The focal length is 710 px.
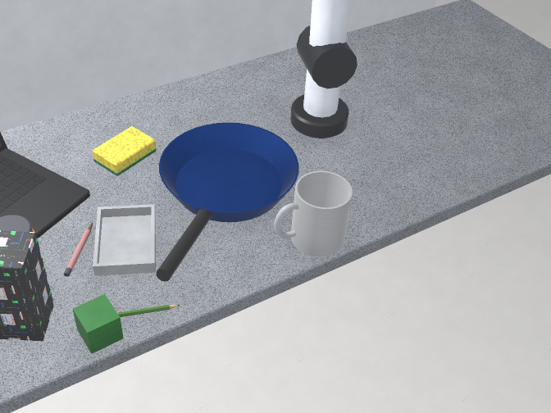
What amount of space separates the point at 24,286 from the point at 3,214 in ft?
0.937

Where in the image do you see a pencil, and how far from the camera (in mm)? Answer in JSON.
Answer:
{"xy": [147, 310], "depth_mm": 1034}

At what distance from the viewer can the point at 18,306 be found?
0.941 m

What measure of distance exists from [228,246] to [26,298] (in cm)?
33.6

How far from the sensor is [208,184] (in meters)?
1.244

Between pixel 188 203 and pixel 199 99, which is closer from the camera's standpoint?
pixel 188 203

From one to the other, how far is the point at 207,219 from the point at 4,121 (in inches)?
23.00

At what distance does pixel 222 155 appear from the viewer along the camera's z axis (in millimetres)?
1305

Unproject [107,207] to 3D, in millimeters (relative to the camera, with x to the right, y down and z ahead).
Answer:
(-275, 2, 1164)

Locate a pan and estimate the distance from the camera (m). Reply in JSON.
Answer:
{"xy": [224, 178], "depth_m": 1.259}

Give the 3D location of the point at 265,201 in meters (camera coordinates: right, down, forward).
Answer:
(-0.018, -0.009, 1.221)

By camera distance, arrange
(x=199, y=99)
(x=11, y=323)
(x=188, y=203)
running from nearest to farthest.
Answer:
1. (x=11, y=323)
2. (x=188, y=203)
3. (x=199, y=99)

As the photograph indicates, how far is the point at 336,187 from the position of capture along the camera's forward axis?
1.140 metres

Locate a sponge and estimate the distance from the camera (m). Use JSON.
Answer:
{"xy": [124, 151], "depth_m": 1.263}

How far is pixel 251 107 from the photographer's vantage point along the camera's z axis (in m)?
1.424

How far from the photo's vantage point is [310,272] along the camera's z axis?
112.4 cm

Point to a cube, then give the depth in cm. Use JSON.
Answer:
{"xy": [97, 324], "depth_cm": 96.0}

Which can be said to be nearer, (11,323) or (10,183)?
(11,323)

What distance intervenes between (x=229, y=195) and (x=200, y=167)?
0.091 metres

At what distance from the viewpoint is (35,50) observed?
1.392m

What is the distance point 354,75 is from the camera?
1527mm
